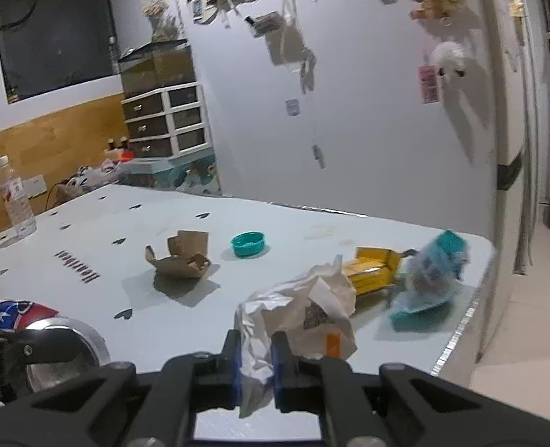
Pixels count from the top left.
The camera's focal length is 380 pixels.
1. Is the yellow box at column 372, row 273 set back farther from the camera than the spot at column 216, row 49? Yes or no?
No.
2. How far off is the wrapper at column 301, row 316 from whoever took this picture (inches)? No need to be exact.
5 in.
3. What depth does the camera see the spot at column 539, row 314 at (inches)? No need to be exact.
50 in.
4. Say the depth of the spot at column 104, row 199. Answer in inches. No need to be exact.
41 in.
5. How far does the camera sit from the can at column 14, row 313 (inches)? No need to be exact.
8 in.
